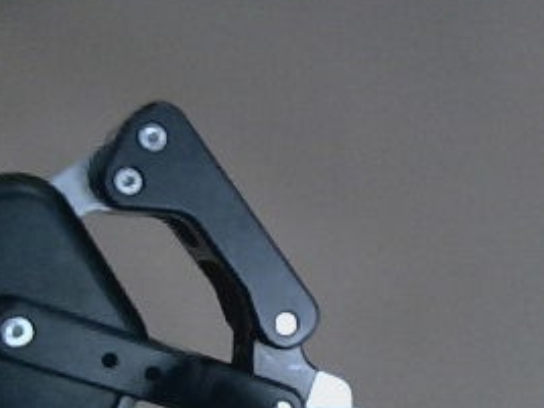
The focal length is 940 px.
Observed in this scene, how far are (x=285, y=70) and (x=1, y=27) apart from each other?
13.2cm

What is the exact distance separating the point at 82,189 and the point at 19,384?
3.6 cm

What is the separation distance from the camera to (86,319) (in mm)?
163

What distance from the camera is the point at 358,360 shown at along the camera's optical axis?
0.40 metres

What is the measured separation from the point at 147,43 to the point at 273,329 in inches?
11.39

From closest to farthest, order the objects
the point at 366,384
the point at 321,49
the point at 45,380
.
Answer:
1. the point at 45,380
2. the point at 366,384
3. the point at 321,49

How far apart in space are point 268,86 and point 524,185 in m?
0.12

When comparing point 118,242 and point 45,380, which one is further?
point 118,242

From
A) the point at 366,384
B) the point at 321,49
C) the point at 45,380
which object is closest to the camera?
the point at 45,380

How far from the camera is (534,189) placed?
1.369 ft

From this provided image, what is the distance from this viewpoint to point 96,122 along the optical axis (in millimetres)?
436

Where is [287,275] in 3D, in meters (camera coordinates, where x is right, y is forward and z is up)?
(0.003, 0.178, -0.014)

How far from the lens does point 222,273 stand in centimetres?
18.0

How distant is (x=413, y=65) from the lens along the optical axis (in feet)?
1.42

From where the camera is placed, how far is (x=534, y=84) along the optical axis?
16.88 inches

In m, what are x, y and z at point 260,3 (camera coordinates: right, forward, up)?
(-0.005, 0.445, 0.091)

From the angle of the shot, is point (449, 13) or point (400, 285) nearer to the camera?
point (400, 285)

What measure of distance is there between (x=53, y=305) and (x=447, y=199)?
0.28m

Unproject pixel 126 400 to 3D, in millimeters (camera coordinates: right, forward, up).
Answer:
(-26, 166, -35)

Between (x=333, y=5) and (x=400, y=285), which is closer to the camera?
(x=400, y=285)

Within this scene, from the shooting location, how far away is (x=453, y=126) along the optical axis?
1.399 feet

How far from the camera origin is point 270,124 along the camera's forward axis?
1.415 feet

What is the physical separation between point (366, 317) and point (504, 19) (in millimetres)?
151
